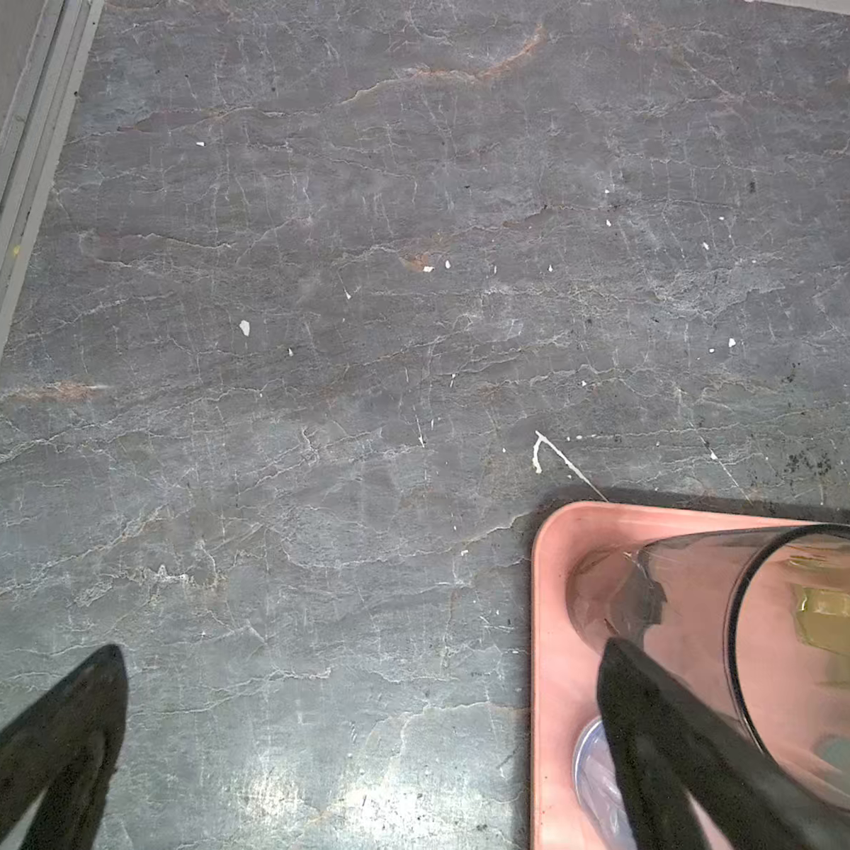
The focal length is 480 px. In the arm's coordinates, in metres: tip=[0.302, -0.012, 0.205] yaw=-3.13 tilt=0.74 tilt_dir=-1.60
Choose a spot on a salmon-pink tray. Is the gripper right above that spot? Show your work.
Salmon-pink tray: at (589, 526)
Going straight down, the gripper lands at: (347, 593)
Gap right in the picture ~ 0.148 m
Gap up in the picture ~ 0.034 m
Picture right, in the arm's axes = (cos(yaw), sin(yaw)) = (cos(-3.13), sin(-3.13)) = (-1.000, -0.012)
Picture up, in the arm's axes = (-sin(yaw), cos(yaw)) = (0.012, -1.000)
Move = gap right * picture right + gap up * picture up = 0.148 * (-1.000, -0.012) + 0.034 * (0.012, -1.000) = (-0.148, -0.036) m
Target = tip + move = (0.302, -0.012) + (-0.148, -0.036) = (0.154, -0.048) m
Length of the move = sqrt((-0.148)**2 + (-0.036)**2) = 0.152 m
Lined up (within 0.02 m)? 0.152 >= 0.02, so no
